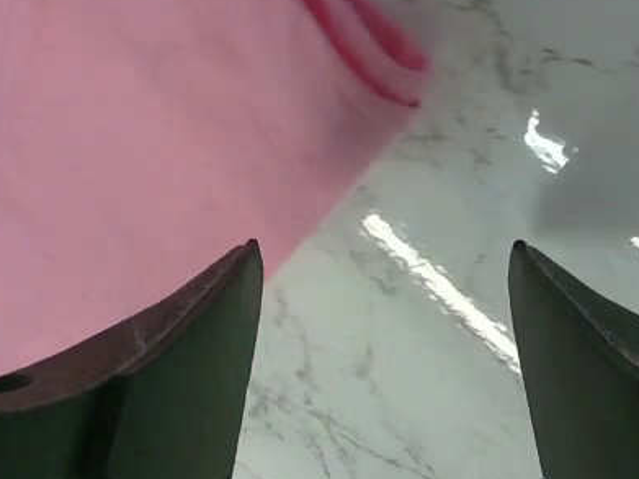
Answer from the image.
Taken left-right from the claw, the pink cloth near (128, 77) is located 3 in to the left.
Along where the gripper points, the separation between its tips and the pink cloth near (128, 77) is 3 in.
